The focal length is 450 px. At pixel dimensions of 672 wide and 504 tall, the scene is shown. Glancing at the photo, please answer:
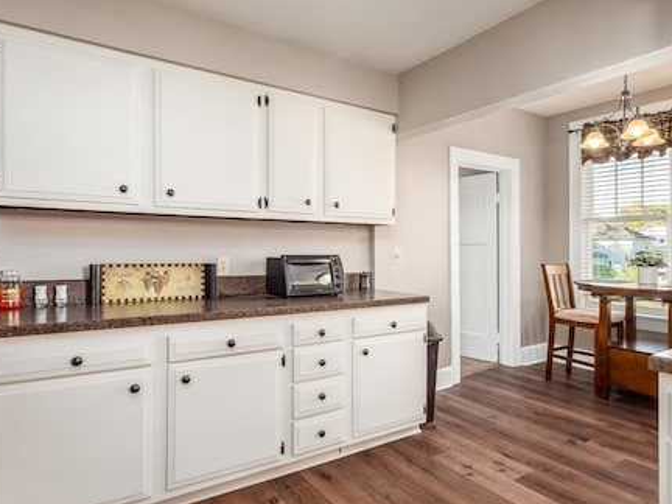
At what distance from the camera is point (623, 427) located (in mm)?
2918

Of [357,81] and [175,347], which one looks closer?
[175,347]

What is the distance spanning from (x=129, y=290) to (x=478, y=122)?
3.25m

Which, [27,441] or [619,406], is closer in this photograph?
[27,441]

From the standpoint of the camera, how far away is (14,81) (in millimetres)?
2050

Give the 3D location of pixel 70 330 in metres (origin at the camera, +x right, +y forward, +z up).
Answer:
(-1.04, 1.82, -0.31)

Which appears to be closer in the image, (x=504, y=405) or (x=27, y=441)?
(x=27, y=441)

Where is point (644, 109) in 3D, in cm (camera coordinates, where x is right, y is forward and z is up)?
(271, 388, 125)

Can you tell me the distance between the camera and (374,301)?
260 cm

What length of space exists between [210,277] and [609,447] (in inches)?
101

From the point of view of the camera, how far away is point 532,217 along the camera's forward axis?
4.62 meters

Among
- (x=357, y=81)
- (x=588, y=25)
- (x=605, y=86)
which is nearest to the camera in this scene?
(x=588, y=25)

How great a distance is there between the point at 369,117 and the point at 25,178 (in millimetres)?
2010

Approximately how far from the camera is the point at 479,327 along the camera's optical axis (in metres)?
4.67

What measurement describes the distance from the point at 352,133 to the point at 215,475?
2.15 metres

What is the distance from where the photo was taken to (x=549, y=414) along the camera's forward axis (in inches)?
125

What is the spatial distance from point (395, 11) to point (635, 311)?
337cm

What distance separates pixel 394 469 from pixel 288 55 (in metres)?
2.48

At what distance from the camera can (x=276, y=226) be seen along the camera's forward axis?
2991 millimetres

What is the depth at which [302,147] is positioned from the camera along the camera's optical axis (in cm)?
281

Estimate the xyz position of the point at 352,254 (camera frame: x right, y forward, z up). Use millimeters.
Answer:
(124, 3326, -16)

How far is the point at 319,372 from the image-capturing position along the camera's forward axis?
2438 mm

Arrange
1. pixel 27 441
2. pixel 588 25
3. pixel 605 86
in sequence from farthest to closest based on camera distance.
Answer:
pixel 605 86, pixel 588 25, pixel 27 441
